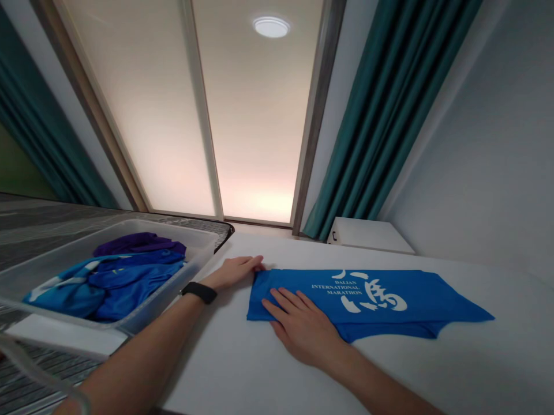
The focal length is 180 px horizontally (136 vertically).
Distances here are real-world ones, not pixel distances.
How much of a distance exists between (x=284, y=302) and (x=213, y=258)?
10.01 inches

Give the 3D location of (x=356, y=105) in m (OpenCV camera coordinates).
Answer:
(0.435, -0.730, 0.970)

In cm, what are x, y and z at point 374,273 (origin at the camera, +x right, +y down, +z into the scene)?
(25.9, 23.2, 46.1)

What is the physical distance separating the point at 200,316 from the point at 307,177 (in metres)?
1.27

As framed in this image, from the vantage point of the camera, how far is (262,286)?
1.329ft

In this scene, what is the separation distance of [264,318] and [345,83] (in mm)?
1365

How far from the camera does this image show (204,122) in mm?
1398

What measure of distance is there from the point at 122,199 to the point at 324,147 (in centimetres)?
226.5

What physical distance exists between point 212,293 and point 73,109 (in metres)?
2.13

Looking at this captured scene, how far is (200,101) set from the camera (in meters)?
1.31

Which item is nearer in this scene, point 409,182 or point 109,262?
point 109,262

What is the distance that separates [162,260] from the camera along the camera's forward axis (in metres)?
0.49

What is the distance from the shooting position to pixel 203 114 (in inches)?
53.35

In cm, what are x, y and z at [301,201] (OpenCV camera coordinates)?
(21.8, -7.2, 155.8)

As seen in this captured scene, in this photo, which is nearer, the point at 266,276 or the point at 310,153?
the point at 266,276

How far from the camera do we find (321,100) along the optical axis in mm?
1097

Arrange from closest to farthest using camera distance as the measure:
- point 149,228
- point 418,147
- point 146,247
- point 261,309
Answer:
point 261,309 → point 146,247 → point 149,228 → point 418,147

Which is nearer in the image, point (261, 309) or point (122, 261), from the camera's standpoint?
point (261, 309)

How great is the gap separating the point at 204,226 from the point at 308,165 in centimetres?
90.4

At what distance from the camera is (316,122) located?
1173mm

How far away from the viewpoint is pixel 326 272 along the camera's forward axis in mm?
456

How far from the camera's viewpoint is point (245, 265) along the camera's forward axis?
401mm

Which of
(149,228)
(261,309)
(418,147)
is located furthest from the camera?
(418,147)
